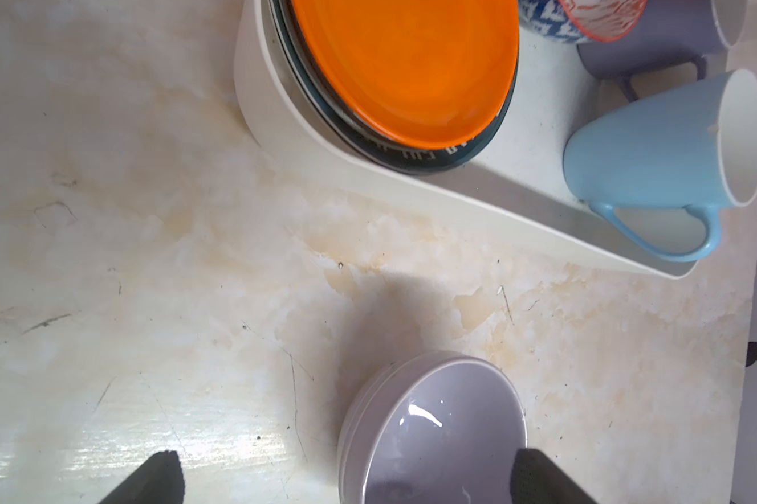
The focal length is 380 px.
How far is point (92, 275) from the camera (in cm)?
17.5
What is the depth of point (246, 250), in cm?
20.8
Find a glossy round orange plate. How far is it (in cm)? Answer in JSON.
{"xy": [403, 1], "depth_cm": 21.1}
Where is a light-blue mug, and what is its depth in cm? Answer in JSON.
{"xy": [677, 151], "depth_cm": 25.0}
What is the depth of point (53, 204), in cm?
16.7
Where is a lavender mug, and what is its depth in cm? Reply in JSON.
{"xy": [688, 25], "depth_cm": 26.7}
